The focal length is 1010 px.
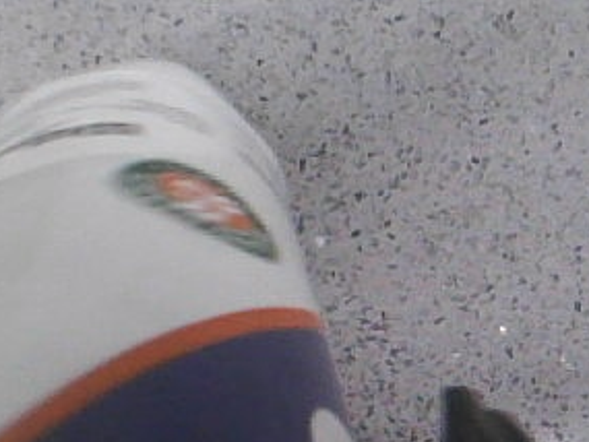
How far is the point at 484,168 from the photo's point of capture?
291mm

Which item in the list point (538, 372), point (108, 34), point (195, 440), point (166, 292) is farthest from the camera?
point (108, 34)

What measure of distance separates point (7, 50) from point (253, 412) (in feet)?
0.637

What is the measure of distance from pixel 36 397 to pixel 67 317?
1.8cm

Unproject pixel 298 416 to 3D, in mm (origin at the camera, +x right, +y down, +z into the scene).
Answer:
(1, 28, 146)

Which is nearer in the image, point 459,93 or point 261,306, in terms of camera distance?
point 261,306

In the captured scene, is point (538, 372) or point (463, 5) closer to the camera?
point (538, 372)

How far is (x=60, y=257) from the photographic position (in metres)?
0.158

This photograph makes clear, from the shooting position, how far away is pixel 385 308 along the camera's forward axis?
0.927ft

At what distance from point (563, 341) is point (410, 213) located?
0.056 m

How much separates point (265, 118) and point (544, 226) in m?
0.086

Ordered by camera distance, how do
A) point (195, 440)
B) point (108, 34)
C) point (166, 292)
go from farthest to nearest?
point (108, 34), point (166, 292), point (195, 440)

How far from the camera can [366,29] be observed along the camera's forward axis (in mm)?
300

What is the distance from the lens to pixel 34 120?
249mm

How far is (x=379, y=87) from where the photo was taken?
11.67 inches

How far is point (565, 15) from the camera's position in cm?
30.1

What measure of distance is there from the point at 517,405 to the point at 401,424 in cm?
3.3

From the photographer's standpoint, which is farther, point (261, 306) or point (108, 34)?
point (108, 34)

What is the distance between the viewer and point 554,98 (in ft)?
0.969

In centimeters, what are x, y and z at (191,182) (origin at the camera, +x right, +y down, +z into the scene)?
(-2.0, -0.7, 19.6)

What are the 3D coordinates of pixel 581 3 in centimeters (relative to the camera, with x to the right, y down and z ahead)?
(8.6, -6.5, 30.2)

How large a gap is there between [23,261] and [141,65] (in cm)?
14.6

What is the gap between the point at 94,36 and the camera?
0.299 meters
